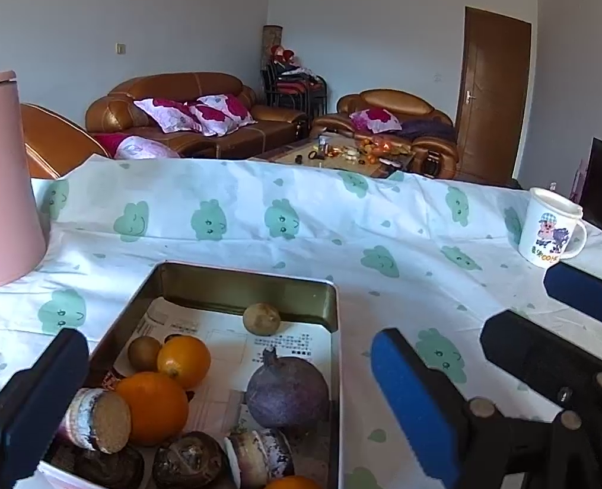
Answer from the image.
Q: I'm trying to figure out if point (382,63) or point (184,73) is closer to the camera. Which?
A: point (184,73)
Q: Please tell me the depth of point (404,447) as seen from the camera.
A: 20.7 centimetres
Q: From this vantage point, how far off is point (81,12)?
A: 188.3 centimetres
